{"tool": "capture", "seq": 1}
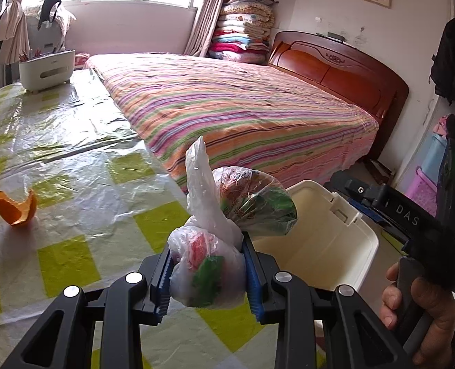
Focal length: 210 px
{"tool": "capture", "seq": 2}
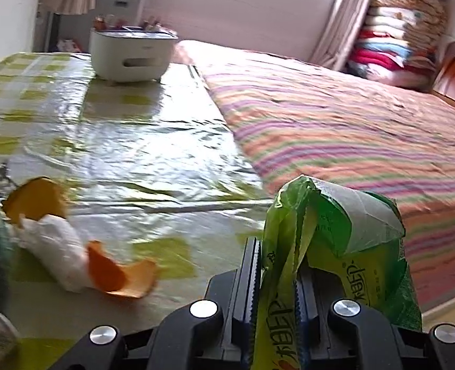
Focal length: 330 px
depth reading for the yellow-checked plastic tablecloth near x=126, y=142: 0.48 m
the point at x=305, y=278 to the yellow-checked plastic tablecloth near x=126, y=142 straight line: 0.44 m
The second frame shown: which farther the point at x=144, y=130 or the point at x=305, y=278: the point at x=144, y=130
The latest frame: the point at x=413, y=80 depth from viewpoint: 2.25 m
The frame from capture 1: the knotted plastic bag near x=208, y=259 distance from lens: 0.08 m
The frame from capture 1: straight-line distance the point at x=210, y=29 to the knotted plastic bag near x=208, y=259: 2.97 m
